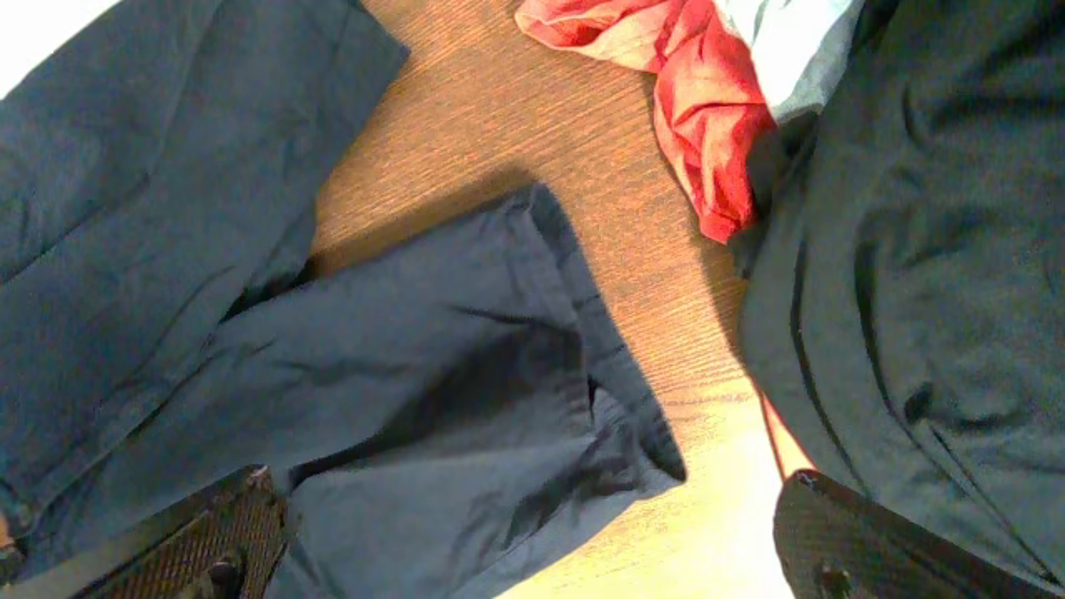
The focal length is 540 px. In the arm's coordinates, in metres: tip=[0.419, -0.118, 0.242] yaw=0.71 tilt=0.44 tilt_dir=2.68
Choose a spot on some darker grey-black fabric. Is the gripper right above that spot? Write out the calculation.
Darker grey-black fabric: pixel (904, 257)
Where the gripper would land: (600, 343)
Gap right in the picture ≈ 0.156 m
Gap up in the picture ≈ 0.052 m
Picture right, in the arm's axes = (cos(yaw), sin(yaw)) = (cos(0.71), sin(0.71)) = (0.758, 0.652)
Picture up, in the arm's axes = (-sin(yaw), cos(yaw)) = (-0.652, 0.758)
Move = gap right * picture right + gap up * picture up = 0.156 * (0.758, 0.652) + 0.052 * (-0.652, 0.758) = (0.084, 0.141) m
Target = tip + move = (0.419, -0.118) + (0.084, 0.141) = (0.503, 0.023) m
Distance to move = sqrt(0.084^2 + 0.141^2) = 0.164 m
Lined up (within 0.02 m)? 0.164 >= 0.02, so no
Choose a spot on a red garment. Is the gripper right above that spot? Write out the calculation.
Red garment: pixel (659, 35)
Where the gripper would land: (600, 343)
Gap right in the picture ≈ 0.033 m
Gap up in the picture ≈ 0.180 m
Picture right, in the arm's axes = (cos(yaw), sin(yaw)) = (cos(0.71), sin(0.71)) = (0.758, 0.652)
Picture up, in the arm's axes = (-sin(yaw), cos(yaw)) = (-0.652, 0.758)
Move = gap right * picture right + gap up * picture up = 0.033 * (0.758, 0.652) + 0.180 * (-0.652, 0.758) = (-0.092, 0.158) m
Target = tip + move = (0.419, -0.118) + (-0.092, 0.158) = (0.327, 0.040) m
Distance to move = sqrt((-0.092)^2 + 0.158^2) = 0.183 m
Lined up (within 0.02 m)? 0.183 >= 0.02, so no
